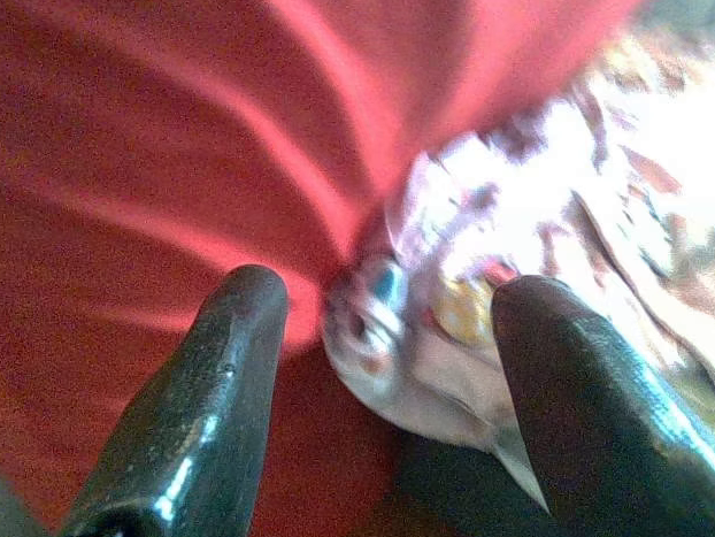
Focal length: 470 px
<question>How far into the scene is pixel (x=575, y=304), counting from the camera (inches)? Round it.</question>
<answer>3 in</answer>
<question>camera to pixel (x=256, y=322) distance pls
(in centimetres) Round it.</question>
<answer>8 cm</answer>
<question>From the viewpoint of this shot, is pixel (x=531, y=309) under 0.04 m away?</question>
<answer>nope</answer>
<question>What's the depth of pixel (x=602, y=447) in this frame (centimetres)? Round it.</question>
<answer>6 cm</answer>
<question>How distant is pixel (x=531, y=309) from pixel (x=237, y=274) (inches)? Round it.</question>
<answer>2 in</answer>
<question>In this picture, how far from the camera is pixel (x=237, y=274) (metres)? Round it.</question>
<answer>0.10 m</answer>
